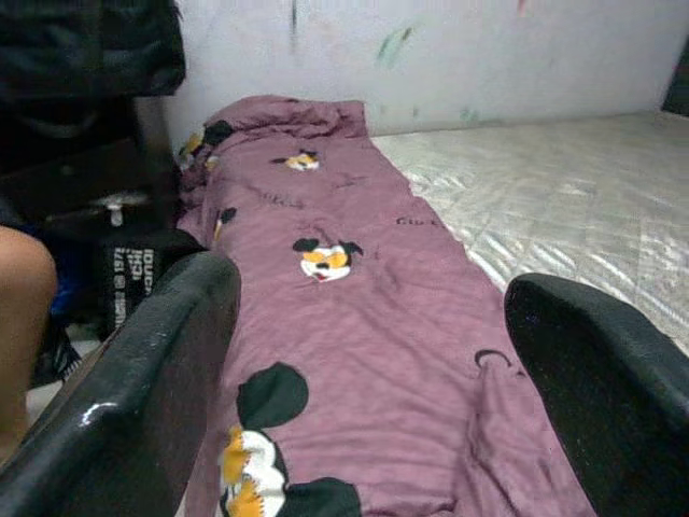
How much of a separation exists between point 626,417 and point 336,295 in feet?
2.11

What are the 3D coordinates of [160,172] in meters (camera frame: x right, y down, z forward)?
(-0.470, -0.212, 1.101)

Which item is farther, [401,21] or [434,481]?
[401,21]

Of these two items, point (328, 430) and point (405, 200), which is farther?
point (405, 200)

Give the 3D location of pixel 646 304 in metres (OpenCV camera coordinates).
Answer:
(0.496, 0.079, 0.718)

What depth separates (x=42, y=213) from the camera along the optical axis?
38.20 inches

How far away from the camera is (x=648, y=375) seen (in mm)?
61

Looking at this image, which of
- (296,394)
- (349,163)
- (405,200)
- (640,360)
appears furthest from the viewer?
(349,163)

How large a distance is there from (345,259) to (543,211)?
1.679 feet

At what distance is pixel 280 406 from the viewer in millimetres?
523

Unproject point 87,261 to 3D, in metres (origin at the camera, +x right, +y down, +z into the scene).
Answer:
(-0.649, 0.011, 1.090)

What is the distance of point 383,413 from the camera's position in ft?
1.66

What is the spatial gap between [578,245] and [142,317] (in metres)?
0.95

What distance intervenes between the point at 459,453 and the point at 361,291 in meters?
0.31

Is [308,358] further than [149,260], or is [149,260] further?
[149,260]

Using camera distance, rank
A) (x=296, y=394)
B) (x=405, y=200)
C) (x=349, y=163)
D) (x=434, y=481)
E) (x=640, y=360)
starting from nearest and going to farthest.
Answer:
(x=640, y=360)
(x=434, y=481)
(x=296, y=394)
(x=405, y=200)
(x=349, y=163)

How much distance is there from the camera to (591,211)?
100.3cm

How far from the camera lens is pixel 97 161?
0.95 m

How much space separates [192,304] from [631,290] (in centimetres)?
85.2

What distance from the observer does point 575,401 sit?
0.08 metres

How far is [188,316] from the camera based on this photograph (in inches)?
2.80

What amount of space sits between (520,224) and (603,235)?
0.546 ft

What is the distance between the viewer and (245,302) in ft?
2.32
